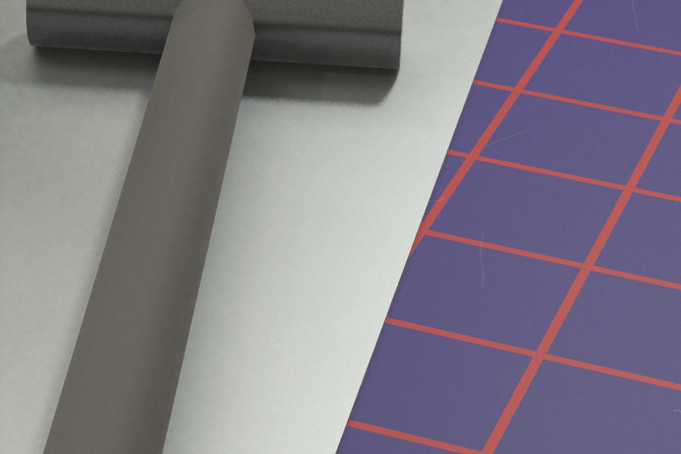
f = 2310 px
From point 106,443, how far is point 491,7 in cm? Estimated: 29.4 cm.
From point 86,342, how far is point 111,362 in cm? Estimated: 1.3 cm.
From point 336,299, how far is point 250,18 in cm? Estimated: 12.6 cm.
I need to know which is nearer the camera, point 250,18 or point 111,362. It looks like point 111,362 is nearer.
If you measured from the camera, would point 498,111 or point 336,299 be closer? It looks like point 336,299 is nearer.
